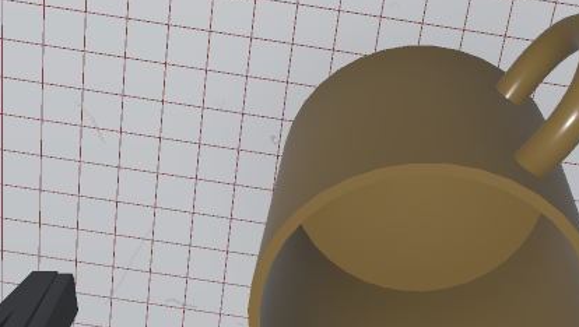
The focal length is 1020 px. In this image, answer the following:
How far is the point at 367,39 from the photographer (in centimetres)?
31.6

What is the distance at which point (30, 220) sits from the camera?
1.162 ft

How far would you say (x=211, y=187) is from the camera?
34.3cm

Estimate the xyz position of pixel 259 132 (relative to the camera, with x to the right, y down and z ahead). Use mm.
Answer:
(-10, -10, 332)

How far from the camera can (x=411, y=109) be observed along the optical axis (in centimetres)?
26.7

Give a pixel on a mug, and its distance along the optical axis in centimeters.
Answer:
(434, 262), 34.2 centimeters

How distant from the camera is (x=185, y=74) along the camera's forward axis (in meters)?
0.326

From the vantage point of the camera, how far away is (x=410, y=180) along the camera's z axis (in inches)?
13.00

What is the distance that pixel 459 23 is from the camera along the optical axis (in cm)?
31.1

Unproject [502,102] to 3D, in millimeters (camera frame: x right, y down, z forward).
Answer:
(60, -17, 286)

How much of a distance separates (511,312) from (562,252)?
0.029 meters

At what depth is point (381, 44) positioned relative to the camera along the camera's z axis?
31.6 cm
